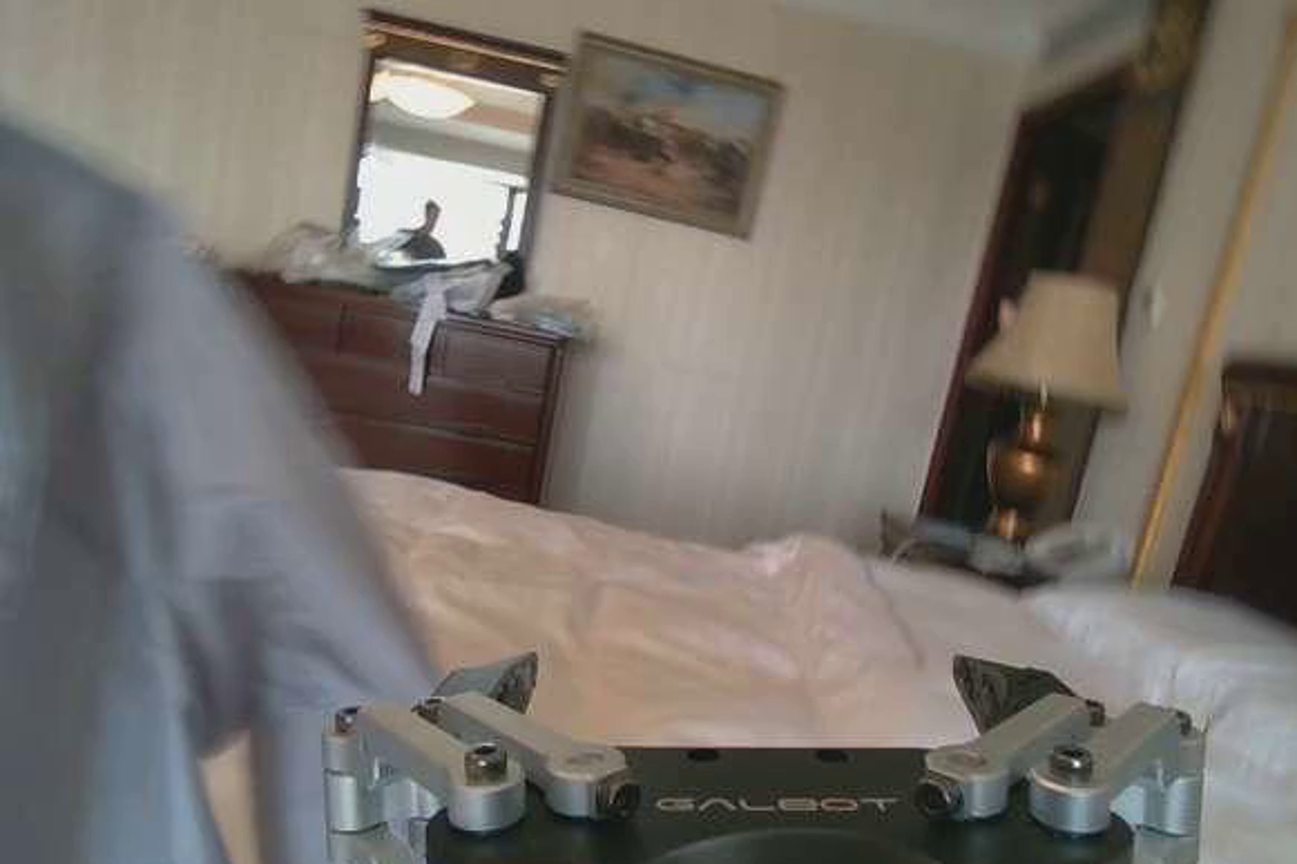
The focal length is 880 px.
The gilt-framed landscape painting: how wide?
I'd say 0.82 metres.

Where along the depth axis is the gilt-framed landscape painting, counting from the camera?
Maybe 3.44 metres.

